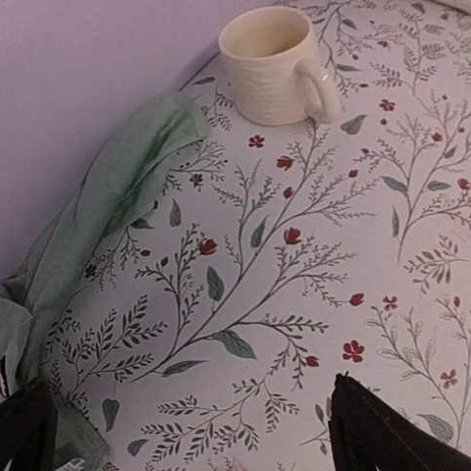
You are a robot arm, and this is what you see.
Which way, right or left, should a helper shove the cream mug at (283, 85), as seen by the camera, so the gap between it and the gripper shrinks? Left.
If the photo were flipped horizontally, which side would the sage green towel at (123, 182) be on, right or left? Right.
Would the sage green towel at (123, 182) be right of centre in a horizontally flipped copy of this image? Yes.
